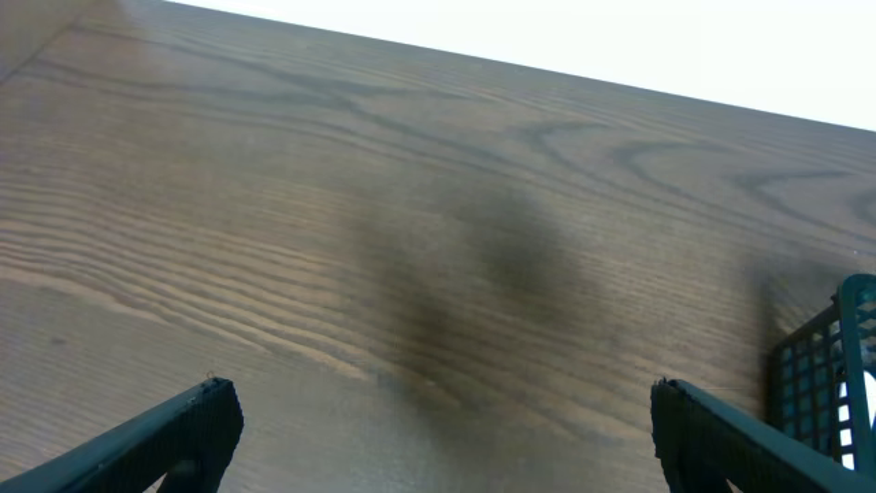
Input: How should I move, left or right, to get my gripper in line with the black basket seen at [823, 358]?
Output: From what I can see, right.
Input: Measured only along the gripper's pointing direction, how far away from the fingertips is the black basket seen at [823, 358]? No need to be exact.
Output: Approx. 0.14 metres.
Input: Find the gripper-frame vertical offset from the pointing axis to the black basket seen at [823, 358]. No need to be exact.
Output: It's 0.10 metres down.
